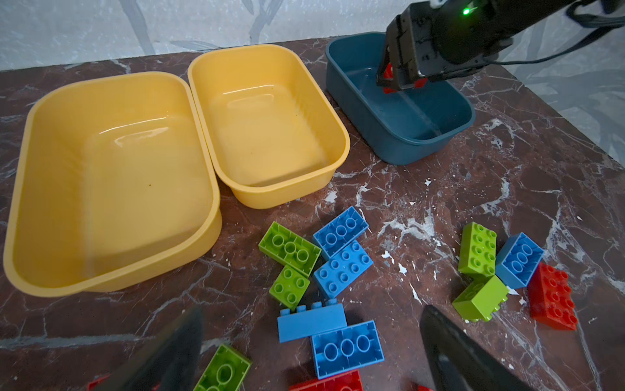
(1) Counting pixel columns from the left edge, does the red lego at column 552, row 306 come before the middle column?
Solution: No.
(2) If you swept your eyes down from the top edge of the picture, which of the blue brick at column 346, row 349 or the green brick at column 283, row 245 would you come to first?
Solution: The green brick.
(3) If I rotate the picture 90 degrees clockwise, is the gripper below or above the red lego at column 552, row 306?
Solution: Above.
